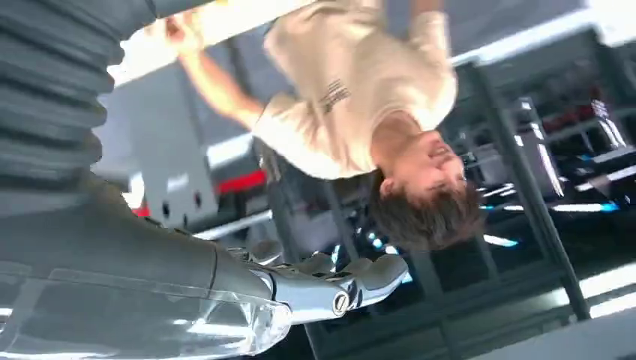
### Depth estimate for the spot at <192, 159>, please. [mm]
1068 mm

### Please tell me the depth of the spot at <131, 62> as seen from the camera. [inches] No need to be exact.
22 in

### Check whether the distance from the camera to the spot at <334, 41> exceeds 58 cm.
Yes

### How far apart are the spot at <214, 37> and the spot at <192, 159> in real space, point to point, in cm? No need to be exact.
57 cm

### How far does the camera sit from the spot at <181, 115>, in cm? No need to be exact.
110 cm

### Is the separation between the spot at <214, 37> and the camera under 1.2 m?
Yes

